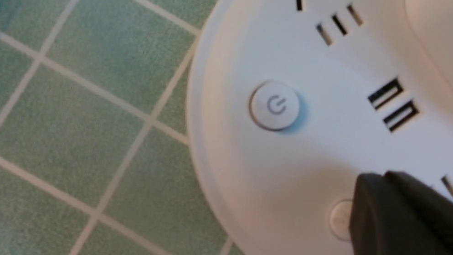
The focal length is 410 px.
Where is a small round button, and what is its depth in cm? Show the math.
Location: (274, 106)
Endpoints: (253, 95), (297, 117)
Size in the image = sqrt((297 - 253)**2 + (117 - 95)**2) = 49 px
Real size ~ 1.5 cm
Depth = focal length * real size / size in the image = 410 * 1.5 / 49 = 12.6 cm
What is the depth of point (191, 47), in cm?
16.0
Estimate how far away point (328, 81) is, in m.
0.13
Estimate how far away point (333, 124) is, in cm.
13.1
